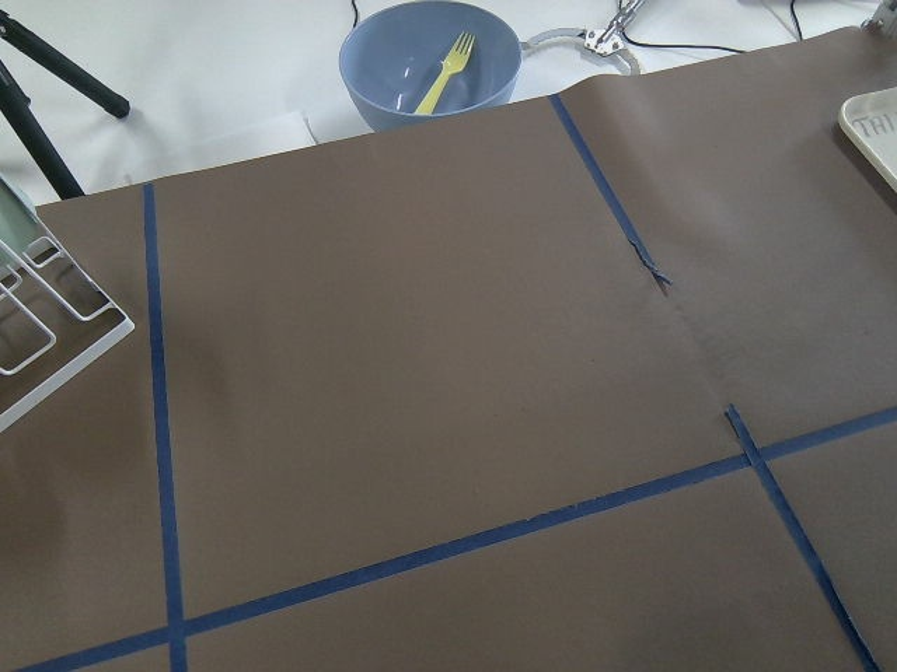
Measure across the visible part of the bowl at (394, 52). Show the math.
Physical size ≈ 19.3 cm
Edge pixels: (344, 78), (518, 39)
Size in pixels = √((518 − 344)² + (78 − 39)²) = 178 px
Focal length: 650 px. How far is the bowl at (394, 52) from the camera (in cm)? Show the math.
Distance from the camera = focal length × physical size / size in pixels = 650 × 19.3 / 178 = 70.5 cm
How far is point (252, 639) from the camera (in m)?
0.40
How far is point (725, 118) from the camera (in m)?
0.62
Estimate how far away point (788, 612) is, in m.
0.40
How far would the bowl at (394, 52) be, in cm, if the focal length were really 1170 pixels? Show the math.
Distance from the camera = focal length × physical size / size in pixels = 1170 × 19.3 / 178 = 126.9 cm
